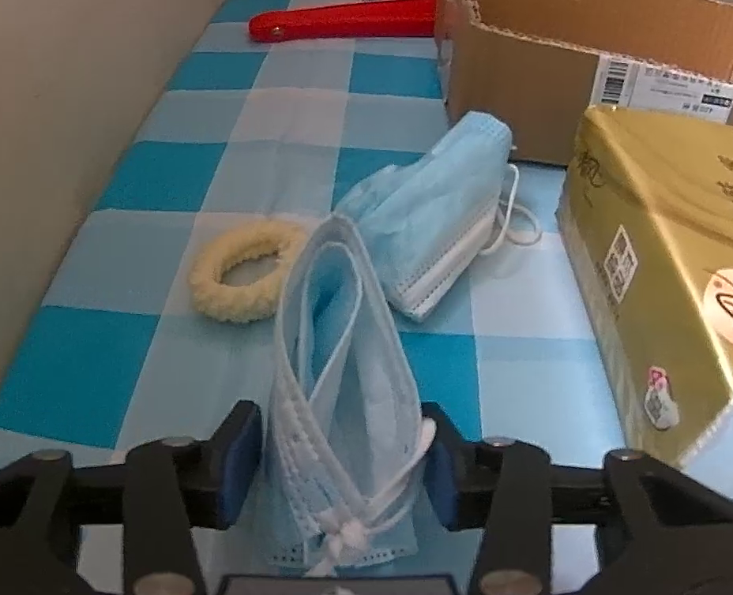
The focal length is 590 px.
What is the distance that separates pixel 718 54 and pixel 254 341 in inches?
14.33

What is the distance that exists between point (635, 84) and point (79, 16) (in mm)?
246

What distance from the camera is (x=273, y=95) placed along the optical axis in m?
0.314

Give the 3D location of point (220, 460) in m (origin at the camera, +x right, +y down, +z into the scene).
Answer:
(-0.028, 0.031, 0.107)

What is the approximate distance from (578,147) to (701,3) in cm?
22.0

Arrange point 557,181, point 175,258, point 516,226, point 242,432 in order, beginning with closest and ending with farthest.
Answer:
point 242,432
point 175,258
point 516,226
point 557,181

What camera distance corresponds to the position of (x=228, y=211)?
242 mm

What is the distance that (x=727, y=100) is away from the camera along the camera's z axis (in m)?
0.230

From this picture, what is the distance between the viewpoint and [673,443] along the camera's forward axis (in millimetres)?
139

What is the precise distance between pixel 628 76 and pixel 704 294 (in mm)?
139

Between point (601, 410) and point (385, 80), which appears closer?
point (601, 410)

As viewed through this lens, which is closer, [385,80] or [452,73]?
[452,73]

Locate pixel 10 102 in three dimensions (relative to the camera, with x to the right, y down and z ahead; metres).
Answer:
(-0.125, -0.068, 0.172)

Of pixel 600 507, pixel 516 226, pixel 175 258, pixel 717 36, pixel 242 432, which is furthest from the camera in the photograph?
pixel 717 36

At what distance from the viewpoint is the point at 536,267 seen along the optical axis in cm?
22.6

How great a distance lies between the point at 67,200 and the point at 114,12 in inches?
3.87

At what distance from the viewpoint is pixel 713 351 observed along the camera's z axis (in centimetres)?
12.4

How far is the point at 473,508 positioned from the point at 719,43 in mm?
382

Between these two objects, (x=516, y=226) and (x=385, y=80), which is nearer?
(x=516, y=226)

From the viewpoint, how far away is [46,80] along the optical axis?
19.4 centimetres

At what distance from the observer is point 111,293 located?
0.209 metres

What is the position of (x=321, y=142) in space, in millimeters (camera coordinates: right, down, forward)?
(-22, -76, 280)

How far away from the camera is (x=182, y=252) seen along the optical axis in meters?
0.225
